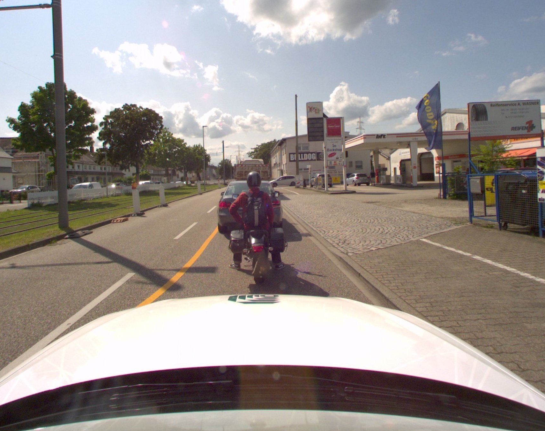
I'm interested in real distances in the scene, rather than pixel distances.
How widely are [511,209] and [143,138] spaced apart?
39001mm

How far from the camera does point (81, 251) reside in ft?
22.8

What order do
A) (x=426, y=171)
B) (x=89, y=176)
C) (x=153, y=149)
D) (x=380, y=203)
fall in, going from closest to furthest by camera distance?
(x=380, y=203), (x=426, y=171), (x=153, y=149), (x=89, y=176)

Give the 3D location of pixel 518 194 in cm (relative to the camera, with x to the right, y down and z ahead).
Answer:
(536, -49, 725)

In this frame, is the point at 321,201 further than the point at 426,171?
No

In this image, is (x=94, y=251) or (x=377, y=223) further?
(x=377, y=223)

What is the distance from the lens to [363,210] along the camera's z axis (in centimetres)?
1259

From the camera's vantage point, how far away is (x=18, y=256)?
6784mm

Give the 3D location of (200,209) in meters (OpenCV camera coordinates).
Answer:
(-3.71, -0.35, 15.51)

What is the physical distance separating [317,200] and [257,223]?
13.8 m

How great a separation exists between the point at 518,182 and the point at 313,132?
19.1 meters

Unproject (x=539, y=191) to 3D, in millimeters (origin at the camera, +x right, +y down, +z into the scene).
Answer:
(5049, -495, 6321)

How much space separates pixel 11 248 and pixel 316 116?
22291mm

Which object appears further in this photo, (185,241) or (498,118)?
(498,118)

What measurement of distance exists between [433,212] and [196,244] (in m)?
8.37

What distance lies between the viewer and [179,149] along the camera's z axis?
55.7 m

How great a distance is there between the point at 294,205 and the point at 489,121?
30.1 ft

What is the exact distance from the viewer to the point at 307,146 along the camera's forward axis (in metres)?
49.4

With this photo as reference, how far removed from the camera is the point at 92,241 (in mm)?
8197

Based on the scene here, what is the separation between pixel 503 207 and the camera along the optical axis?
7630mm

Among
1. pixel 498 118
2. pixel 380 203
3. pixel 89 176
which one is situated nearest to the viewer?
pixel 498 118

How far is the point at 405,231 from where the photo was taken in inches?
315

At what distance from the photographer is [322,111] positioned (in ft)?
81.9
